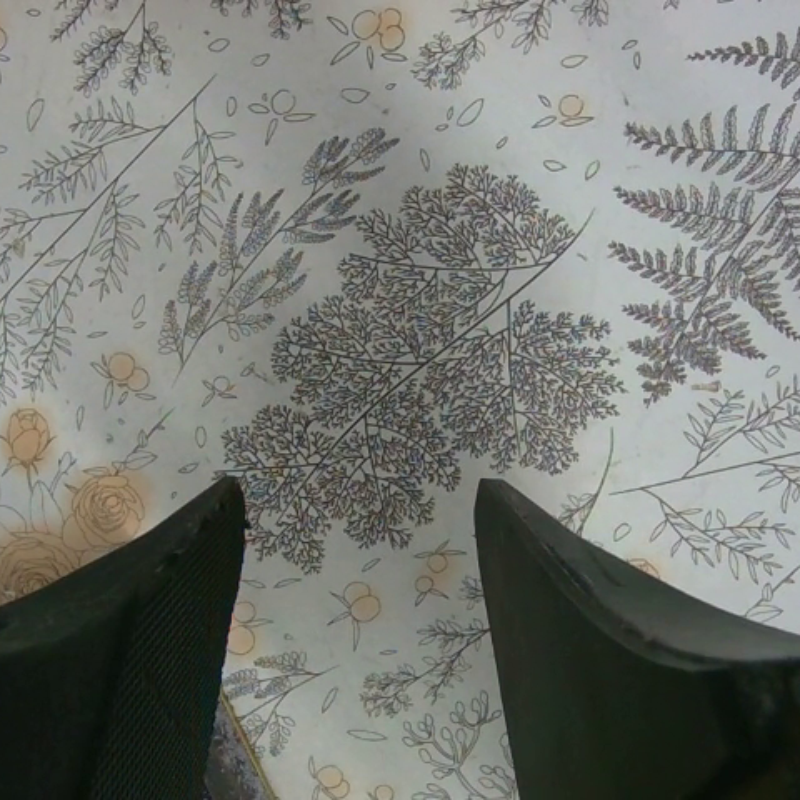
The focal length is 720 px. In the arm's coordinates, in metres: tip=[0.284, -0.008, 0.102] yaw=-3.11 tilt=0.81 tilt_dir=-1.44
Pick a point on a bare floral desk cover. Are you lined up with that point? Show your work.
Bare floral desk cover: pixel (620, 250)
Where the gripper would land if it went straight down: (395, 439)
Error right in the image ≈ 0.074 m
Error up in the image ≈ 0.064 m
Image right, in the arm's axes = (cos(yaw), sin(yaw)) = (cos(-3.11), sin(-3.11)) = (-1.000, -0.032)
Image up, in the arm's axes = (-sin(yaw), cos(yaw)) = (0.032, -1.000)
Move = error right * image right + error up * image up = 0.074 * (-1.000, -0.032) + 0.064 * (0.032, -1.000) = (-0.072, -0.066) m
New position = tip + move = (0.284, -0.008) + (-0.072, -0.066) = (0.212, -0.074) m
Length of the move = sqrt((-0.072)^2 + (-0.066)^2) = 0.098 m
Lined up (within 0.02 m)? 0.098 >= 0.02, so no
